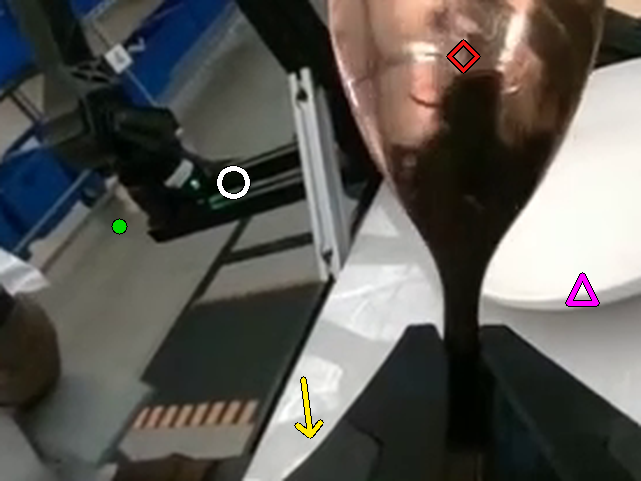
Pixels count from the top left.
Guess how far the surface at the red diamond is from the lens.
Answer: 9.4cm.
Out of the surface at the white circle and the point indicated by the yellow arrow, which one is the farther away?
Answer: The surface at the white circle.
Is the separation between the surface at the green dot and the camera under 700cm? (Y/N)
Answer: Y.
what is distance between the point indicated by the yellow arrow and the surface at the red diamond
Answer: 34.3cm.
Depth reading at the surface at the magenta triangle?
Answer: 33.5cm.
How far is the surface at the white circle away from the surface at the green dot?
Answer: 330.0cm.
